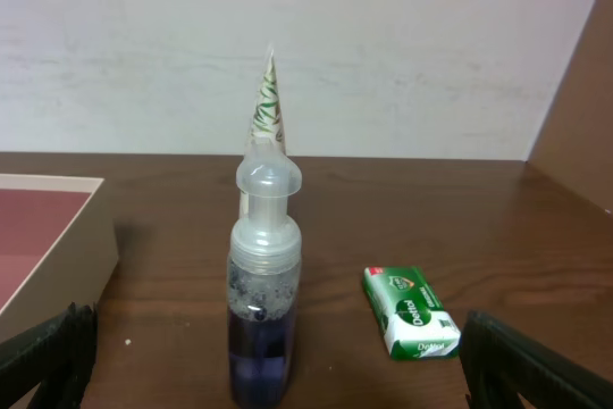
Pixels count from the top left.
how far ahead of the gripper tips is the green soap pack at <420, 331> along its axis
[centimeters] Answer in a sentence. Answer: Ignoring sideways offset, the green soap pack at <420, 331> is ahead of the fingertips along the tool axis by 14.6 cm.
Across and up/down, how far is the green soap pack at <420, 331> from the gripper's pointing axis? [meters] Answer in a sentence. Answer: The in-plane displacement from the gripper axis to the green soap pack at <420, 331> amounts to 0.110 m right and 0.137 m down.
